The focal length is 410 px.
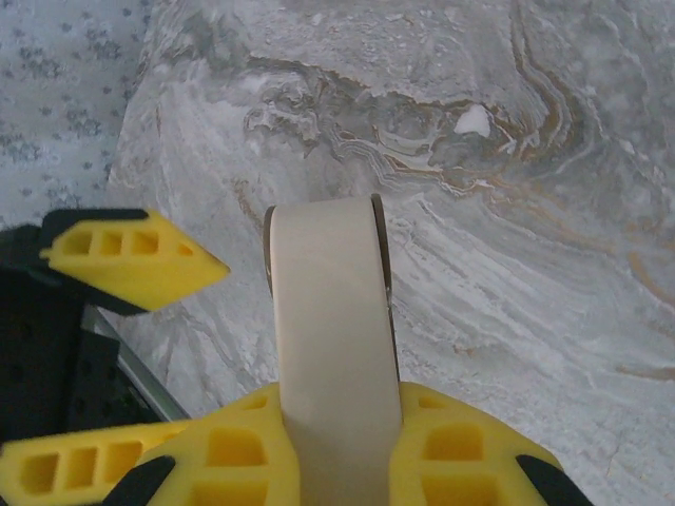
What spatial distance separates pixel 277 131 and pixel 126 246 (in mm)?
217

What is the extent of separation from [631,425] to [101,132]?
2.299 feet

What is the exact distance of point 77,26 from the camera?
0.557 metres

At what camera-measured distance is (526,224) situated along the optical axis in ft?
0.677

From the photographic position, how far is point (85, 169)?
2.015 feet

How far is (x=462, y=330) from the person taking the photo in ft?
0.725

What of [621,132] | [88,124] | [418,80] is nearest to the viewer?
[621,132]

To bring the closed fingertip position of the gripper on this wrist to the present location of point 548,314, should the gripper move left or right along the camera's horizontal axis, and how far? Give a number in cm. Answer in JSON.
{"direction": "right", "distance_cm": 9.9}

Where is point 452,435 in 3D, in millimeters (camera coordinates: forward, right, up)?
(69, 19, -31)

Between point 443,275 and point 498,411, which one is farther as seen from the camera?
point 443,275

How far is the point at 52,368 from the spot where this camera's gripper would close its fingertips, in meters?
0.140

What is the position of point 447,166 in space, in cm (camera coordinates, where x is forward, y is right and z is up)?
(23.9, 6.3, 5.1)

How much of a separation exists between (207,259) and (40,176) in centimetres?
57.1

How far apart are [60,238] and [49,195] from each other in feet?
1.781

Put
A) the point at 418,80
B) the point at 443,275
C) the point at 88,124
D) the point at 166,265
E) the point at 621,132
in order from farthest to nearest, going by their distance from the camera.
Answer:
the point at 88,124 → the point at 418,80 → the point at 443,275 → the point at 621,132 → the point at 166,265

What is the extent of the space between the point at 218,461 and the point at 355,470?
2.2cm

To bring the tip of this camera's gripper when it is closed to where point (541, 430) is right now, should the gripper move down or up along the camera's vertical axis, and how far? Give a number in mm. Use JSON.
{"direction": "down", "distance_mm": 47}

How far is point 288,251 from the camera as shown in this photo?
0.266 ft

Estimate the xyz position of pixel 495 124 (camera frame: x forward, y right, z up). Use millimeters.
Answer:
(224, 85, 70)

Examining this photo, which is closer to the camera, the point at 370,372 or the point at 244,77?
the point at 370,372

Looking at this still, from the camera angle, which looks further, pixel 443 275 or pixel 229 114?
pixel 229 114

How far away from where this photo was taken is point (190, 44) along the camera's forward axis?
47.3cm

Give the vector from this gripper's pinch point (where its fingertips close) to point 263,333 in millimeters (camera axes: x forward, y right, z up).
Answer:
(233, -61, -28)

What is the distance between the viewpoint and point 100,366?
18.7 cm

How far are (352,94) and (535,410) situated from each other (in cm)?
23.0

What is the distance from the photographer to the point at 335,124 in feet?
0.994

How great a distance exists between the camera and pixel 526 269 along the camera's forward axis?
204 millimetres
